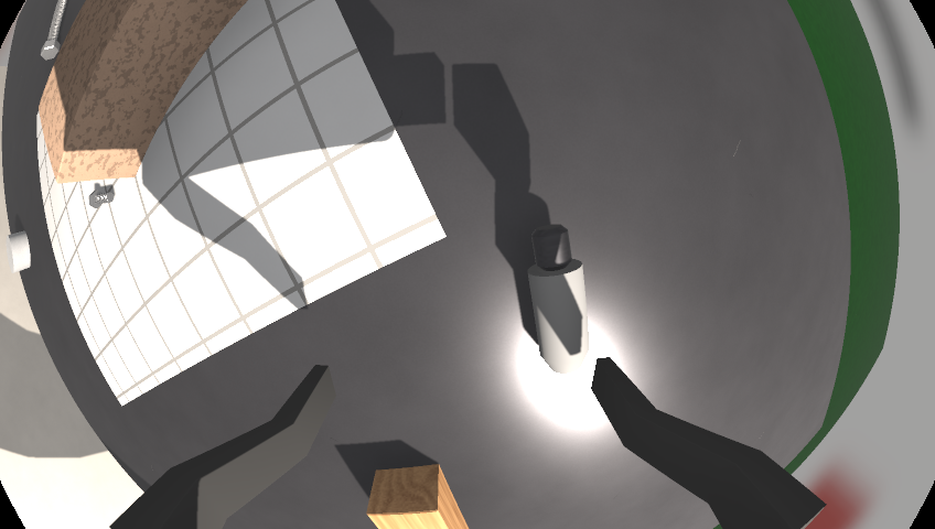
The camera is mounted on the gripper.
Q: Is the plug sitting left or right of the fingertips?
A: right
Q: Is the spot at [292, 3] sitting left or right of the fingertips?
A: left
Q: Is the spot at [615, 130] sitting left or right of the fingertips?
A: right
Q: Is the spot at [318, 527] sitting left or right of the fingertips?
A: left
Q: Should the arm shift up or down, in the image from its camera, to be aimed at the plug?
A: up
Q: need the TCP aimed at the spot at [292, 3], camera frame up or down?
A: up
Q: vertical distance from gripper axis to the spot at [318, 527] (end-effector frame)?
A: 15.8 centimeters down
